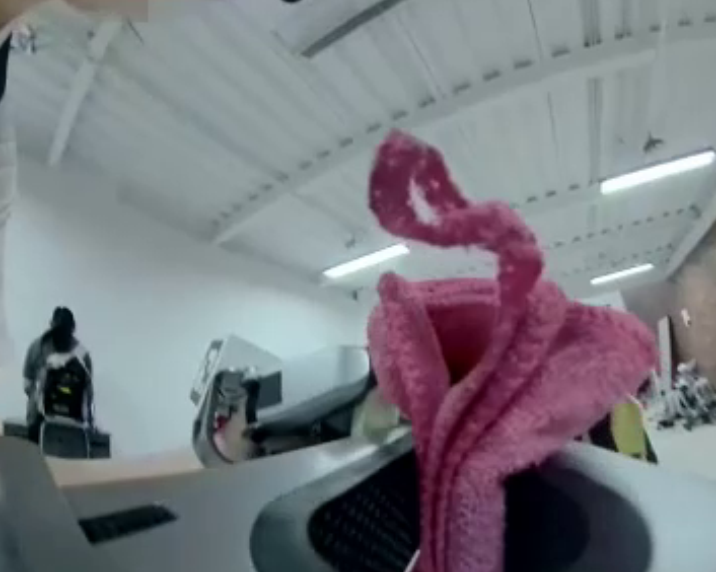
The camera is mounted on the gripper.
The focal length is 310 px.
The camera sees point 670,345 at a depth of 4.1 m.
The actual distance between point 652,293 and the bunched pink cloth at pixel 475,404 is close to 6.9 m.
Point 652,293 is more remote from the camera than point 169,313 by 1.0 m.
Measured in 3D, the distance from point 613,63 to point 311,189 is 2.6 m.
The depth gap between point 613,63 and the farther point 702,335 is 1.8 m.
